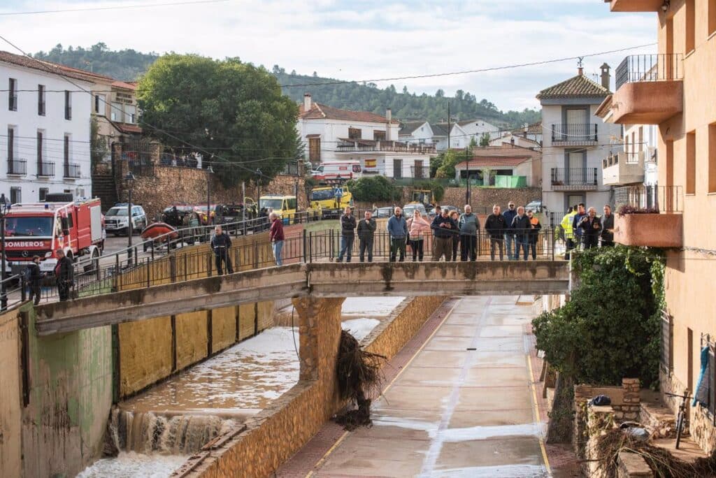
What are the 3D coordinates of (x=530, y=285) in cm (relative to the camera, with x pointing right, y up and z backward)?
(419, -113, -2409)

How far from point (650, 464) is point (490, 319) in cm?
3209

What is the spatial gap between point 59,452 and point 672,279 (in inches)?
622

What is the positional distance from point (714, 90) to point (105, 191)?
1892 inches

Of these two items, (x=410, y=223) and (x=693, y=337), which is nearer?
(x=693, y=337)

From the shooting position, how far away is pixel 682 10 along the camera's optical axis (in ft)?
60.1

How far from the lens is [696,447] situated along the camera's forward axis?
53.6 ft

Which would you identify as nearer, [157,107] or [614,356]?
[614,356]

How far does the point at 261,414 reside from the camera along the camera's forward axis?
2150cm

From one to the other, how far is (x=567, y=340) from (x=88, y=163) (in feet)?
131

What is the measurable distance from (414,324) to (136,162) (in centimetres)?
2664

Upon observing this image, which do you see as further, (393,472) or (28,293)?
(28,293)

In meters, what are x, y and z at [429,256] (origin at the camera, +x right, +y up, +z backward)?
(1.91, -0.46, -26.44)

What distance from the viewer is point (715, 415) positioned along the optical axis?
50.7 feet

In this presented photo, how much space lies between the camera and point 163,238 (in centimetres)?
4428

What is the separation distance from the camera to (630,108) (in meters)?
18.8

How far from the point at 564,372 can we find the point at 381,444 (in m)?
4.71

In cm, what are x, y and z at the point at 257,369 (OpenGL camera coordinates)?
(-386, -502, -3812)

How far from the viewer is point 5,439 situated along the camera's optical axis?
72.4 ft

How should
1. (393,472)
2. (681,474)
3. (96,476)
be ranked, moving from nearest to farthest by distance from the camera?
(681,474) < (393,472) < (96,476)

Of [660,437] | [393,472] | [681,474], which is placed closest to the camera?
[681,474]

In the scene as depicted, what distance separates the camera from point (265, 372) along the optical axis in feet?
122

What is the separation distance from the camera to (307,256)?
2573 cm
